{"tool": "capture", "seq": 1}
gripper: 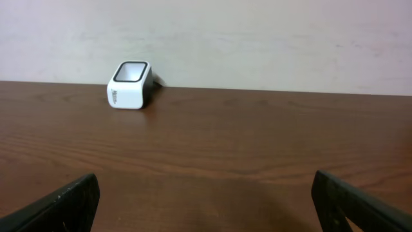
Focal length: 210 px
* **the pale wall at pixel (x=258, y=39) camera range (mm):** 518
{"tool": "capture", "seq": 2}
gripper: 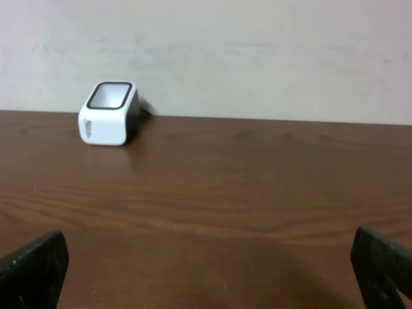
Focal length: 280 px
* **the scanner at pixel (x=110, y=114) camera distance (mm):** 475
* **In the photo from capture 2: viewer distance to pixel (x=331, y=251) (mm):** 293
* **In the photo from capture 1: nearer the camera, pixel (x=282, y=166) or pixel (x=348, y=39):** pixel (x=282, y=166)
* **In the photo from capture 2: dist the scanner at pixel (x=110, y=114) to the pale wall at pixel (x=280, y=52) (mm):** 328
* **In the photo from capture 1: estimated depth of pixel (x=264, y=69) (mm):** 553
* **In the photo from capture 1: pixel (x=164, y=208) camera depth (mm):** 271
